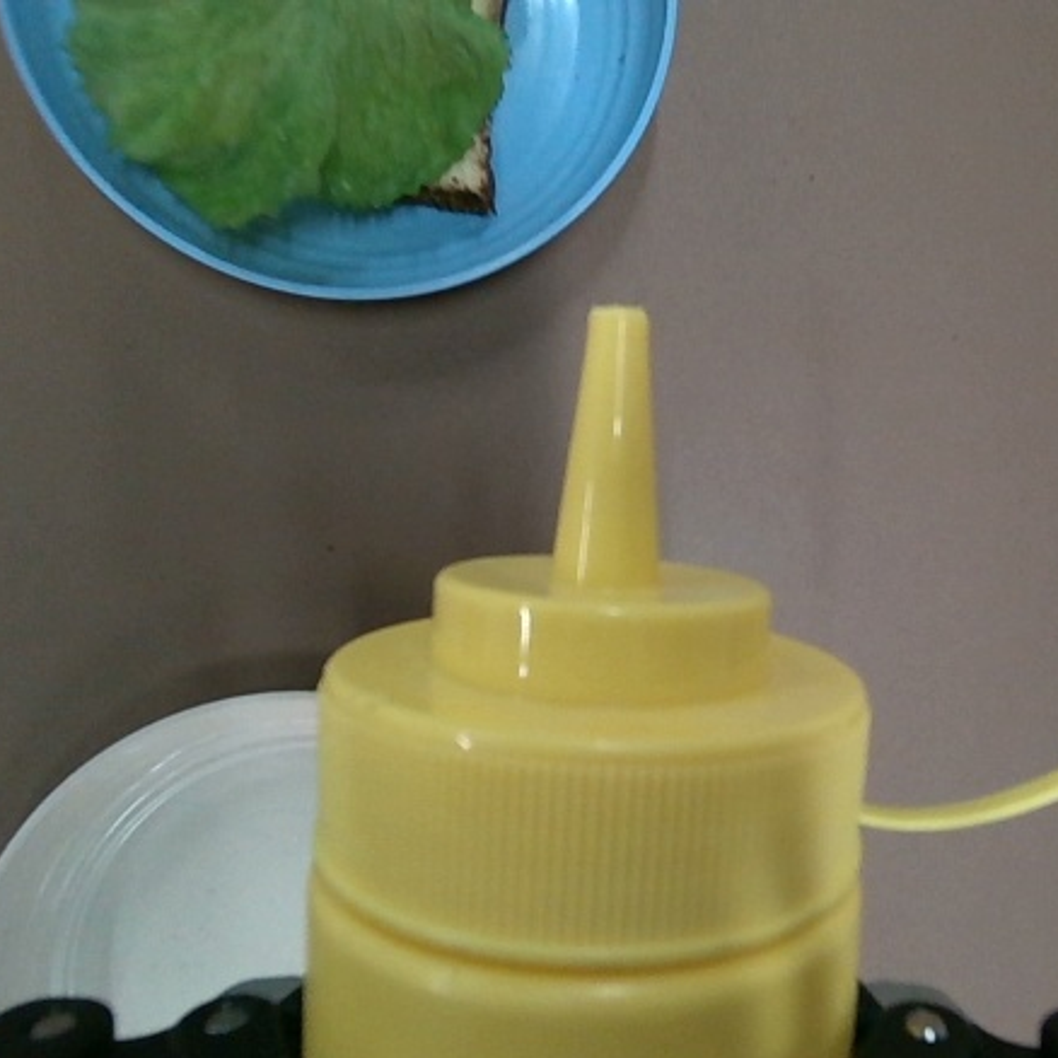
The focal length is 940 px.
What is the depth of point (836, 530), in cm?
32.7
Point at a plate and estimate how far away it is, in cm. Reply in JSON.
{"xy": [593, 59], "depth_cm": 30.1}
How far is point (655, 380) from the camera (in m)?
0.318
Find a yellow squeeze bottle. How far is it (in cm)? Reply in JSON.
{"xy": [585, 875], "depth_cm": 7.7}
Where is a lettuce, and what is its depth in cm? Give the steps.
Location: (259, 107)
Edges: (102, 113), (491, 113)
Size in the image = 491 − 102 = 389 px
Actual size ≈ 11.3 cm
Distance = focal length × actual size / size in the image = 940 × 11.3 / 389 = 27.3 cm
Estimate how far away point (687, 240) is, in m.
0.318
